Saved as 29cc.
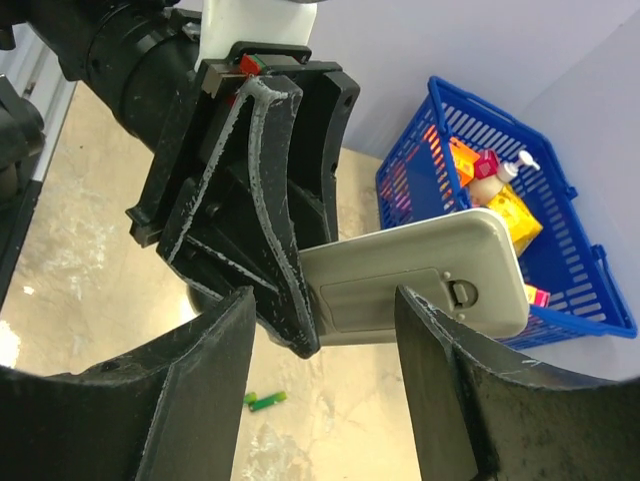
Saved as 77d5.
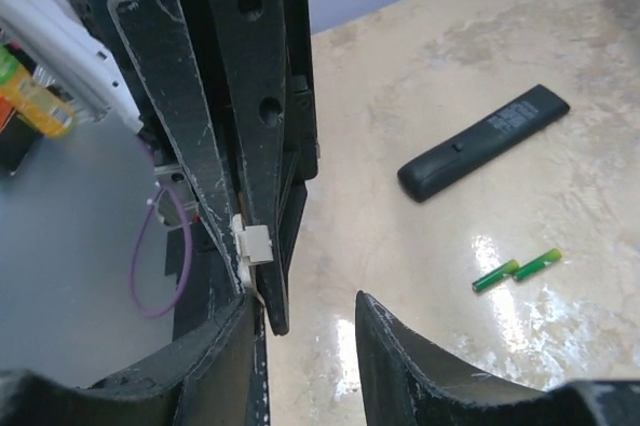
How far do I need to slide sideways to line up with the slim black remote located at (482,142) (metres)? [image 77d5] Right by 0.183 metres
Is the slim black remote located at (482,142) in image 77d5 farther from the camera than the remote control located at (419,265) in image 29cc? Yes
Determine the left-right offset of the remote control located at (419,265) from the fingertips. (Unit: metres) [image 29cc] Right by 0.035 metres
